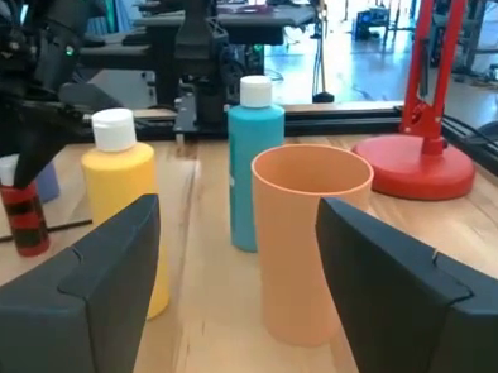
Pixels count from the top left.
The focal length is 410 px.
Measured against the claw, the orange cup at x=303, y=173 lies right.
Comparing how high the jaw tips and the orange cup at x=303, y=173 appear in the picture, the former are lower.
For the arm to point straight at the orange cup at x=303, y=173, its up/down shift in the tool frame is 0.049 m down.
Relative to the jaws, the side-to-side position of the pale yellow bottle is 0.068 m to the left.
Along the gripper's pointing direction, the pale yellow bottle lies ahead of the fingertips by 0.155 m.
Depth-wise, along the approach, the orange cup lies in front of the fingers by 0.179 m.
